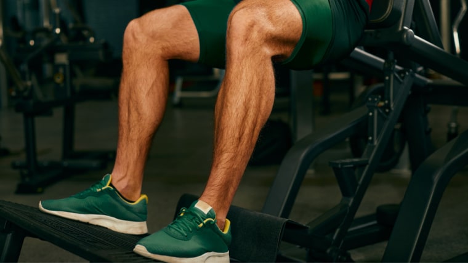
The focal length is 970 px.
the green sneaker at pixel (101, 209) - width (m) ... 0.13
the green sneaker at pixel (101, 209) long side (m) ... 0.27
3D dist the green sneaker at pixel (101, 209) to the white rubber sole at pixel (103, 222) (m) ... 0.03
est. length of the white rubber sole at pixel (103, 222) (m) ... 0.28
